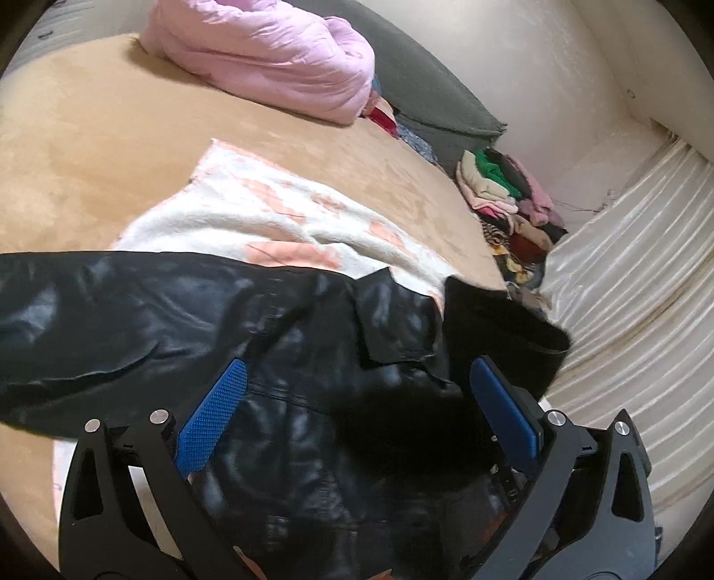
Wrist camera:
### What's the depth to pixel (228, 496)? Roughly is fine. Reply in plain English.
From the look of it, pixel (228, 496) is 143 mm from the camera.

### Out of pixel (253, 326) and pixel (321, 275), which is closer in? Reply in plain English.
Of pixel (321, 275) and pixel (253, 326), the one nearer the lens is pixel (253, 326).

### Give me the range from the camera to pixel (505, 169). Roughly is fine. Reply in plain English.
Looking through the camera, pixel (505, 169) is about 1483 mm away.

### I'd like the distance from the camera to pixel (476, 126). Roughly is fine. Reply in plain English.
Pixel (476, 126) has a depth from the camera of 1598 mm.

